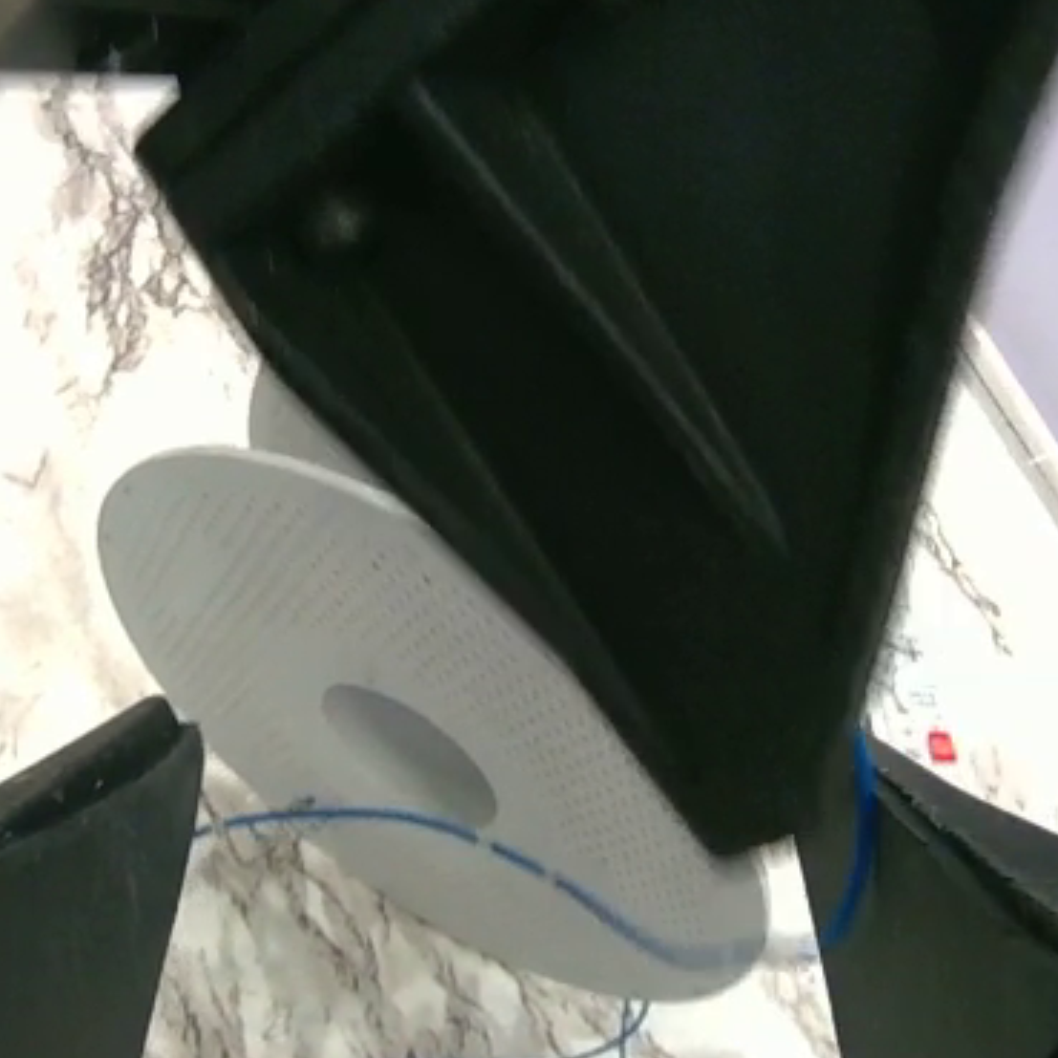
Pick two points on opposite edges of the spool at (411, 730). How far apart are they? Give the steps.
Real size ≈ 19.3 cm
Endpoints: (143, 462), (679, 997)
Size in the image = √((679 - 143)² + (997 - 462)²) = 757 px
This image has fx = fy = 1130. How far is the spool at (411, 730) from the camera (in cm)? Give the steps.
Depth = focal length · real size / size in the image = 1130 · 19.3 / 757 = 28.8 cm
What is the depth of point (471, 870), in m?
0.320
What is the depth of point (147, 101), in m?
0.508
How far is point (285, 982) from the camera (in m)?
0.353
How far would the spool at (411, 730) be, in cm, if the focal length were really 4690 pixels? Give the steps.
Depth = focal length · real size / size in the image = 4690 · 19.3 / 757 = 119.6 cm
